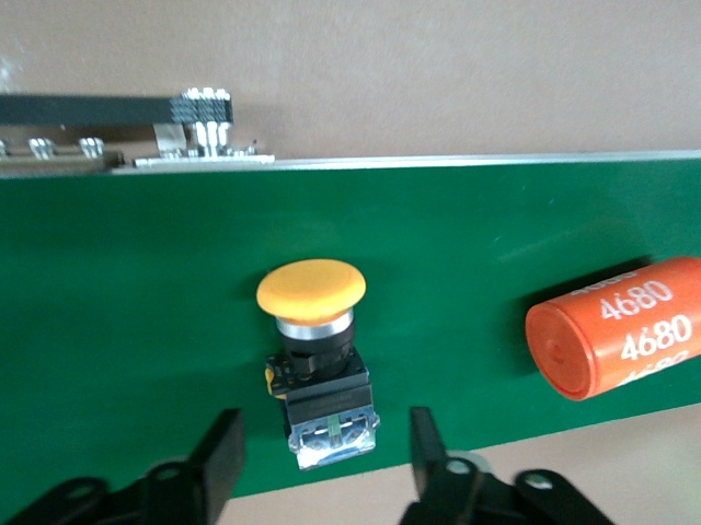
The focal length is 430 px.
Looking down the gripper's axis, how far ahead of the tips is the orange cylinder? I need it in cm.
1.1
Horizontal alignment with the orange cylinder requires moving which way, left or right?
right
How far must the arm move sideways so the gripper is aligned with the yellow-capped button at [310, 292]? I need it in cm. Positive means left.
0.5
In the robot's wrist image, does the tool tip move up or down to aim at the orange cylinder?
up
